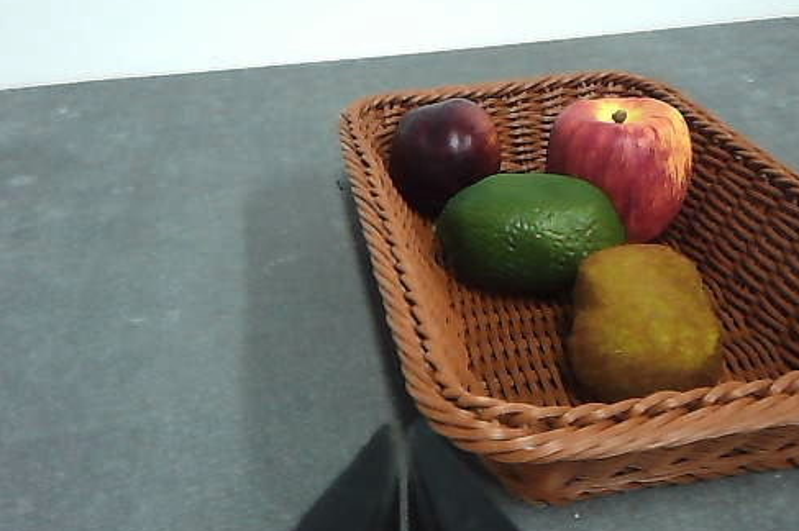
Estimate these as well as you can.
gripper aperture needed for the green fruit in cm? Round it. About 6 cm.
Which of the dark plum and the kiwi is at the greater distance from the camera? The dark plum is further away.
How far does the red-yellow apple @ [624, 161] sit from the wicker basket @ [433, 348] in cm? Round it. Close to 16 cm.
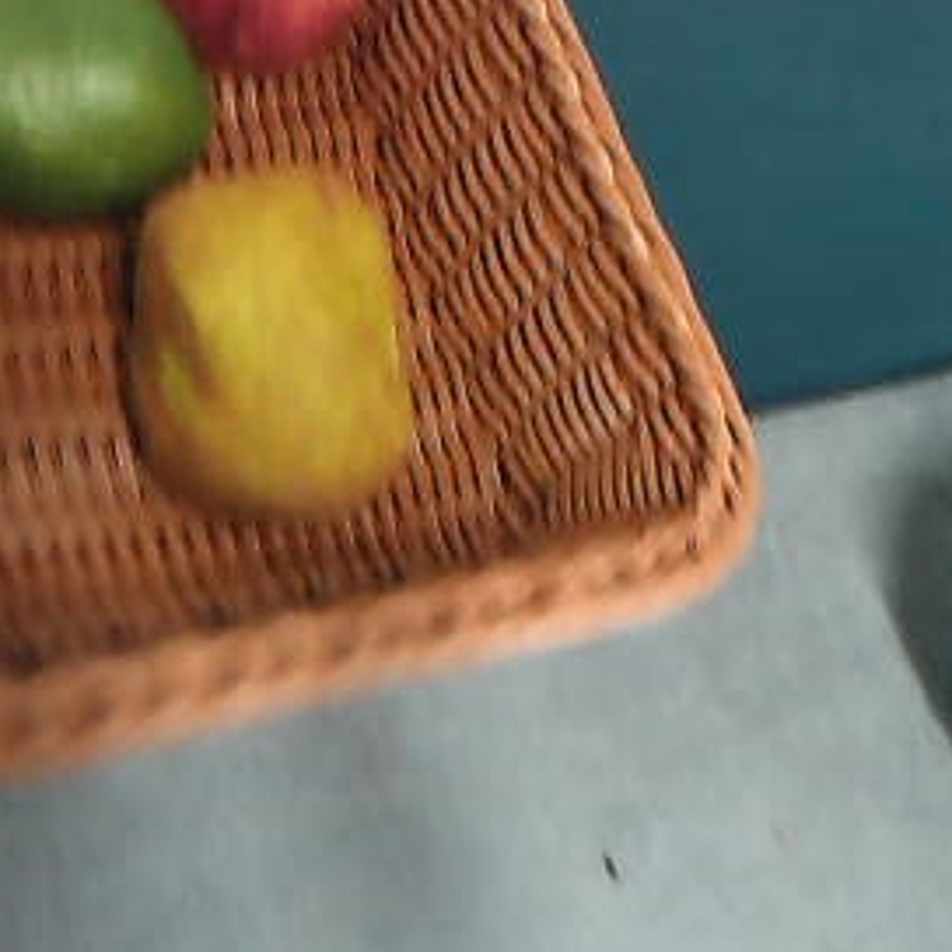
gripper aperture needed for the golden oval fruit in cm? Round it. About 5 cm.
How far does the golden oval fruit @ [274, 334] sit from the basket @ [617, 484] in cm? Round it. Close to 8 cm.
